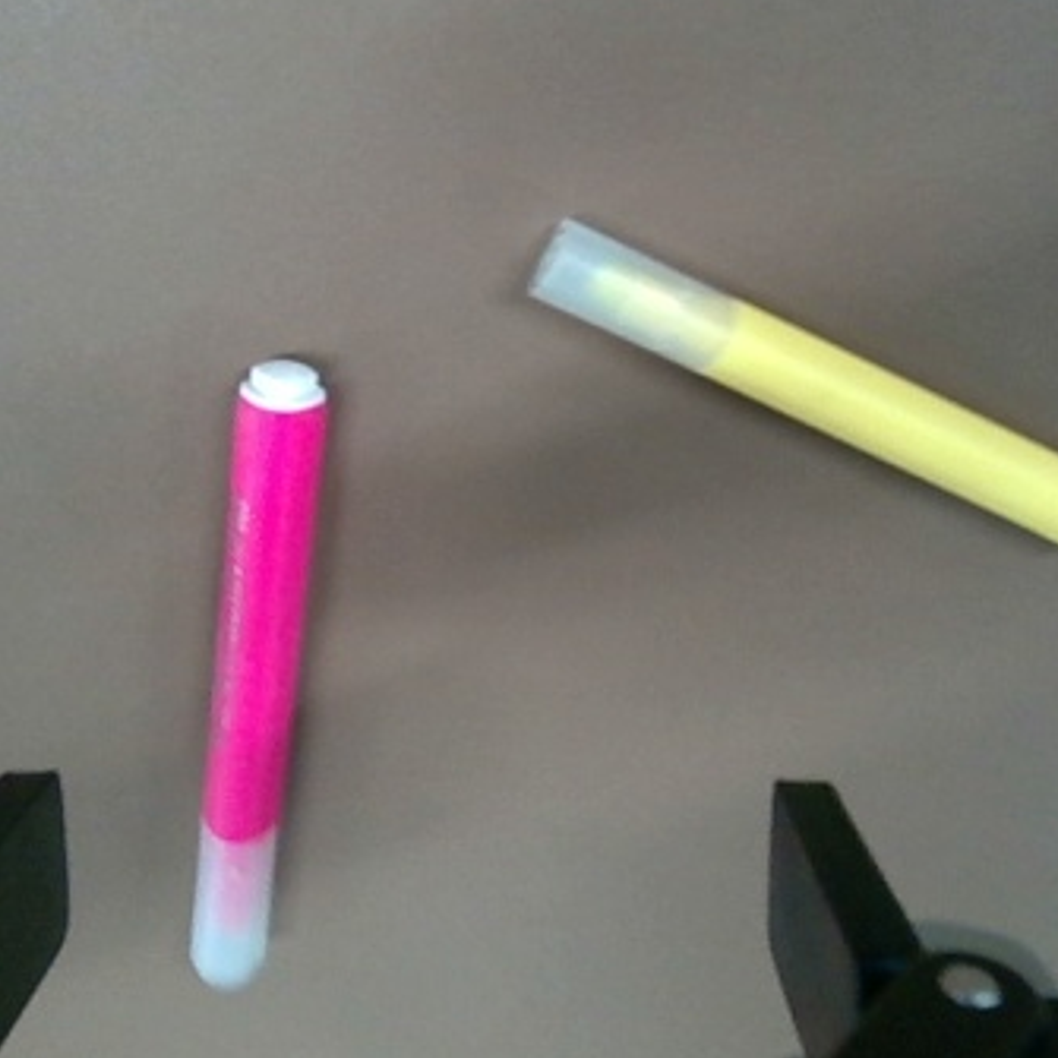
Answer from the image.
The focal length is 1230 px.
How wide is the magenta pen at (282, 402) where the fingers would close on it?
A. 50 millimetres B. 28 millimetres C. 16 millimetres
C
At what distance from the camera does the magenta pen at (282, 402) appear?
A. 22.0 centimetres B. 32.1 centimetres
A
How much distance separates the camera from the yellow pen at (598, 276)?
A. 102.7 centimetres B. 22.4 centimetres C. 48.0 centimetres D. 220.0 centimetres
B
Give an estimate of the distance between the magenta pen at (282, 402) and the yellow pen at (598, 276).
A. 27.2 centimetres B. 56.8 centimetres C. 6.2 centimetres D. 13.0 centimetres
C
